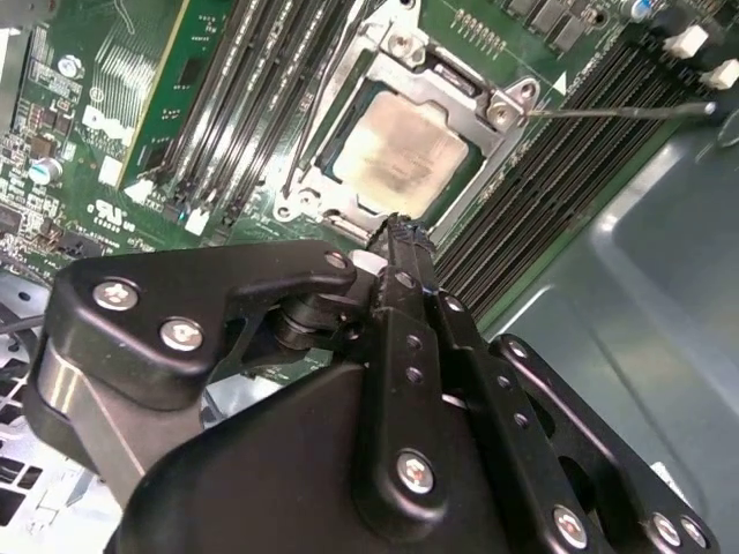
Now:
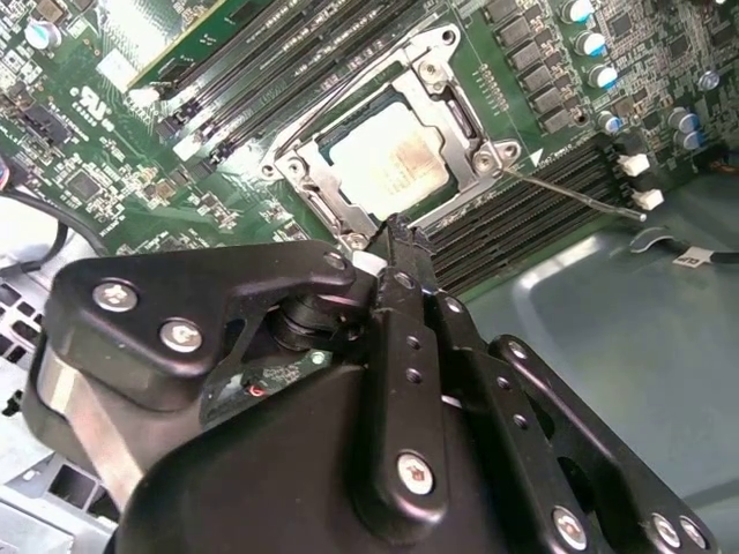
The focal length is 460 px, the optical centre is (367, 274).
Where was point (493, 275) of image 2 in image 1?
[562, 230]
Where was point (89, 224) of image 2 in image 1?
hidden
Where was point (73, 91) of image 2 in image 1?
[89, 208]
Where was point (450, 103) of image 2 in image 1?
[438, 68]
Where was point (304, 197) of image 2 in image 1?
[328, 225]
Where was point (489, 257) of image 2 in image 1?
[550, 214]
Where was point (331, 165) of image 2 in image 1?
[341, 183]
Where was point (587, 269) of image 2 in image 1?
[675, 184]
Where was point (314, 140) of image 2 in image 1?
[314, 164]
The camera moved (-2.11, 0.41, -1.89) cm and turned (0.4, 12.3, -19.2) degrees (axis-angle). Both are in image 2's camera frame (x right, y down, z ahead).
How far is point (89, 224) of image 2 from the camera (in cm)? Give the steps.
Match in image 1: hidden, so can't triangulate
Estimated depth ≈ 22.0 cm
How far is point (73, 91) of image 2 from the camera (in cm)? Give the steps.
Match in image 1: (89, 208)
Lens distortion: small
Corrected for the turn = (89, 208) rotated by (-0.4, -12.3, 19.2) degrees = (-19, 80)
Parallax in x = -19 - 73 = -92 px
Pixels from centre = -19 - 367 = -386 px
Depth = (focal length · move right - pixels from centre · move ahead) / parallax = (460 · (-2.11) - (-386) · (-1.89)) / (-92) = (-970.6 - 729.54) / (-92) = -1700.14 / (-92) = 18.5 cm
